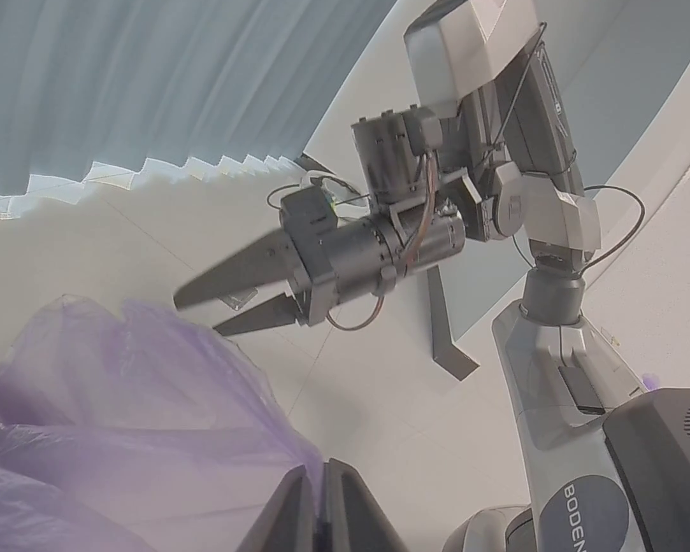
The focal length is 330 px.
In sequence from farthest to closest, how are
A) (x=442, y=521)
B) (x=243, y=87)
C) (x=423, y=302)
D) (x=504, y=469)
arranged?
(x=423, y=302)
(x=243, y=87)
(x=504, y=469)
(x=442, y=521)

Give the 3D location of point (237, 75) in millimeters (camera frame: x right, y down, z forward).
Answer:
(-345, -679, 982)

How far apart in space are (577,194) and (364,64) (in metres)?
1.885

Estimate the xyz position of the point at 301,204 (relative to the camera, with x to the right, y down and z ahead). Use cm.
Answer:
(-3.0, -5.1, 22.9)

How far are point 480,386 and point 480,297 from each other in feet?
1.103

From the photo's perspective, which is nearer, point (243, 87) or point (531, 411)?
point (531, 411)

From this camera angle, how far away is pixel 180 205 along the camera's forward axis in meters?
0.912

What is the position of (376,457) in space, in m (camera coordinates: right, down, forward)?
(0.070, 0.368, 0.618)

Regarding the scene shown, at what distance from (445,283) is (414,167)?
1.349 metres

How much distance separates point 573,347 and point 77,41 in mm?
1005

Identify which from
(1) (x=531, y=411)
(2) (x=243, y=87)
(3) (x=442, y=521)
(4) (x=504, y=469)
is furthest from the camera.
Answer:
(2) (x=243, y=87)

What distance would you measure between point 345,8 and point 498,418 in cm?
175.8

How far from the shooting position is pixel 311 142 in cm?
199.6

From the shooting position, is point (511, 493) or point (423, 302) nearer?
point (511, 493)

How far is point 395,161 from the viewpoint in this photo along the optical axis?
219 mm

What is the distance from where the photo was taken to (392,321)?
1.136m

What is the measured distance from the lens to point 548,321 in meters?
0.399

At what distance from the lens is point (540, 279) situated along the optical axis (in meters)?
0.401

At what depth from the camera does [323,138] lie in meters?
1.979

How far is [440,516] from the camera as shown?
0.582 meters

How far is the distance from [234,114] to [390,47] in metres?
1.195

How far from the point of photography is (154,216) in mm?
792
